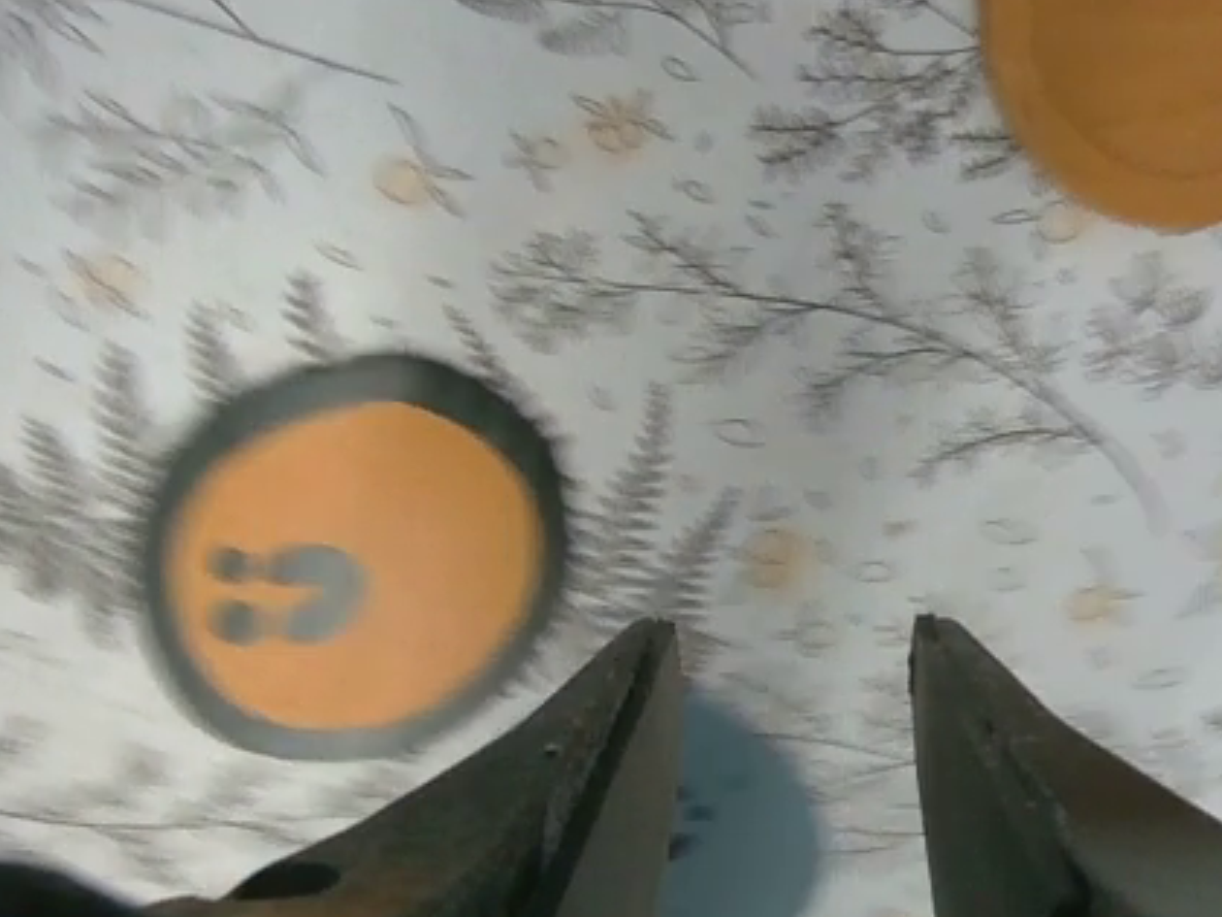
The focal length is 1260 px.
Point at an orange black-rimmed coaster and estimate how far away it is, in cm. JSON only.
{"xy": [356, 531], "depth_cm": 25.5}
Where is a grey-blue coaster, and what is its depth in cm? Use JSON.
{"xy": [740, 877], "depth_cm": 29.7}
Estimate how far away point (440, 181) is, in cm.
24.2
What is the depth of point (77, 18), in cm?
22.1
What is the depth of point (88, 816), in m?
0.262
